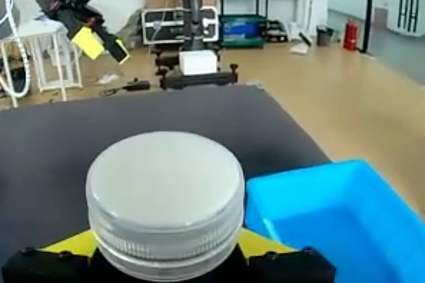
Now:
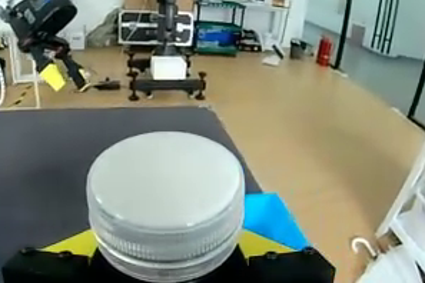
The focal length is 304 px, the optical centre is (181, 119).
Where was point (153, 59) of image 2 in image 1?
[182, 55]
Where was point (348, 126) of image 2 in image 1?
[384, 108]
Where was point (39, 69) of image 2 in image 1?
[70, 36]
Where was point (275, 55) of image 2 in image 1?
[302, 43]
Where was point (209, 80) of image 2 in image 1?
[241, 72]
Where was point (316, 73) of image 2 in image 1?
[345, 59]
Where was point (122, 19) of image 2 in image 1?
[145, 19]
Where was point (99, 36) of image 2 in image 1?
[123, 38]
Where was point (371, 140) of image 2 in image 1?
[408, 121]
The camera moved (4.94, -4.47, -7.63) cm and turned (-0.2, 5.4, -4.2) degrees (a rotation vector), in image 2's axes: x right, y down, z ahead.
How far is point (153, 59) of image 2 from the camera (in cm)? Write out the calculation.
In image 1: (182, 55)
Lens distortion: small
Corrected for the turn = (182, 55) rotated by (0.2, -5.4, 4.2) degrees = (158, 53)
Shift in y = 53 − 59 = -6 px, too small to triangulate
Depth by eye ≈ 263.1 cm
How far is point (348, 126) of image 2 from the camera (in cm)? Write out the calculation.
In image 1: (384, 108)
Lens distortion: too large to triangulate
Depth by eye ≈ 252.1 cm
